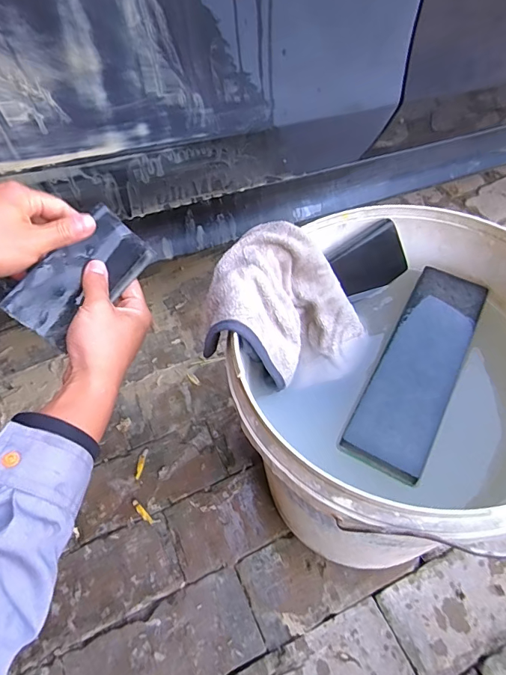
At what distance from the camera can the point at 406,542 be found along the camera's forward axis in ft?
1.303

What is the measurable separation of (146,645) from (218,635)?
0.297 feet

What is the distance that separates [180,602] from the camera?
553 mm

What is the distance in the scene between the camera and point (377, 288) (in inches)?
18.64

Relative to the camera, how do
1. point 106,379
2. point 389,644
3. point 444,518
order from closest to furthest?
point 444,518
point 106,379
point 389,644

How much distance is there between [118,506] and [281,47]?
0.629 metres

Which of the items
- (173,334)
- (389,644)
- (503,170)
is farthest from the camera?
(503,170)

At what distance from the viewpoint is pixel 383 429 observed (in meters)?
0.372

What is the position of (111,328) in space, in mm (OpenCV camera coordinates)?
(-133, -9, 399)

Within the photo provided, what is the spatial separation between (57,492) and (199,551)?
0.328 m

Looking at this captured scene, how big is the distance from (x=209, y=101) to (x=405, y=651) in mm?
669

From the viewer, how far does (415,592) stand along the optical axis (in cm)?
54.0

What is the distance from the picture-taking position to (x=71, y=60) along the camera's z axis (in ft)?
1.263

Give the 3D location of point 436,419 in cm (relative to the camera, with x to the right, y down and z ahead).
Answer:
(16.3, 7.3, 37.7)

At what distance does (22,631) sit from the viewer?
0.893 feet

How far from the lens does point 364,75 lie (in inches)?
19.36

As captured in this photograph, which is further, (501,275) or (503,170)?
(503,170)

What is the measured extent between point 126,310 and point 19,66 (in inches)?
9.11

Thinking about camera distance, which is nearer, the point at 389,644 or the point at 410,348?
the point at 410,348

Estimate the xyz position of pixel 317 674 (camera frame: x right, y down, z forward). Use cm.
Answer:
(7.6, 39.5, 49.8)

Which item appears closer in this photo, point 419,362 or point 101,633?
point 419,362

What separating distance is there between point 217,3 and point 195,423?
0.553 m

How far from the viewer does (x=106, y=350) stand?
393mm
